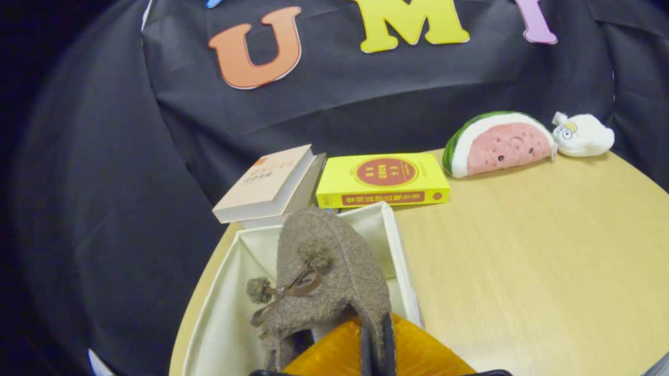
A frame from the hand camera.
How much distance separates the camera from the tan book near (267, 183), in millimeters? 518 millimeters
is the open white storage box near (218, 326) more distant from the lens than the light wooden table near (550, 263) no
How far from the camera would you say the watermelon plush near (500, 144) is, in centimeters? 45.0 centimeters
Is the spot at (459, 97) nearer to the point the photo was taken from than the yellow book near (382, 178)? no
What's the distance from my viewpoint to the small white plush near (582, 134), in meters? 0.388 meters
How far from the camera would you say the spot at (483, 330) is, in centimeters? 21.0 centimeters
